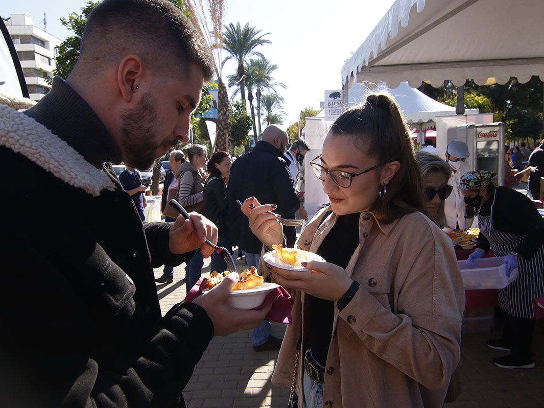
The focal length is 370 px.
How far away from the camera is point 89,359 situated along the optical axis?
3.09ft

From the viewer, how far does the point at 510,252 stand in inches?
158

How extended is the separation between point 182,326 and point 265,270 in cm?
98

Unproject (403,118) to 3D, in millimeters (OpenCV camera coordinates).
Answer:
(632, -411, 1791)

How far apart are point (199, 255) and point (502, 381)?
13.7 feet

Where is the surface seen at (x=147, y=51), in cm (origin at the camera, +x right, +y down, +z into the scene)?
(-42, -52, 127)

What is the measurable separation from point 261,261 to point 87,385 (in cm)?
120

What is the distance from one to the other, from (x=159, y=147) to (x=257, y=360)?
3766 mm

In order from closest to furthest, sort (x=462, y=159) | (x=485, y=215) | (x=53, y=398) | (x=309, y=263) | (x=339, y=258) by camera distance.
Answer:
1. (x=53, y=398)
2. (x=309, y=263)
3. (x=339, y=258)
4. (x=485, y=215)
5. (x=462, y=159)

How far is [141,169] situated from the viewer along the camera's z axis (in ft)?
4.58

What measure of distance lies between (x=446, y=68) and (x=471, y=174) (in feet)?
12.9

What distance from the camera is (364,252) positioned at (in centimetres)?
173

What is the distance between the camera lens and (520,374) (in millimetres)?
3962

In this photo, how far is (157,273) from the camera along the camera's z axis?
321 inches

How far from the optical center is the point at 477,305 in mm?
4704

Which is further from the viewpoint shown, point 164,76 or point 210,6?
point 210,6

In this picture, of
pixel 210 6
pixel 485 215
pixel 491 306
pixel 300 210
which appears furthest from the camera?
pixel 210 6

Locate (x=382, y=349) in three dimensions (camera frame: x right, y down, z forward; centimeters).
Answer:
(44, 57, 147)

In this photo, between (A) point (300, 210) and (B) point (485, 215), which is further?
(A) point (300, 210)

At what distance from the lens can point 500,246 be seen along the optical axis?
13.4 ft

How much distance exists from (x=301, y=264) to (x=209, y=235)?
660mm

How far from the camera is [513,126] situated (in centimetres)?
3524

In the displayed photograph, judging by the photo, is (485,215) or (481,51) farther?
(481,51)
